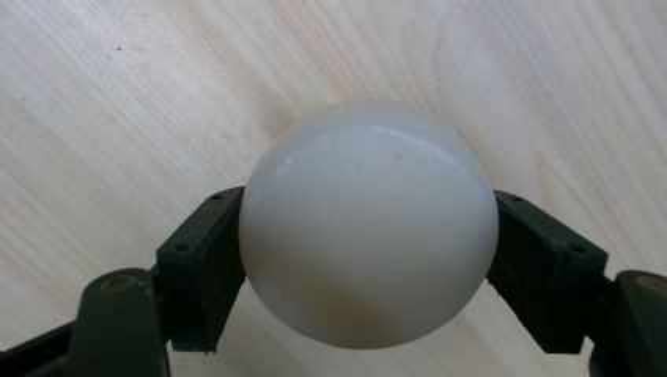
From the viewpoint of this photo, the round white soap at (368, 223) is 7.6cm away.
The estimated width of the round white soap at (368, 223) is 6.3cm.
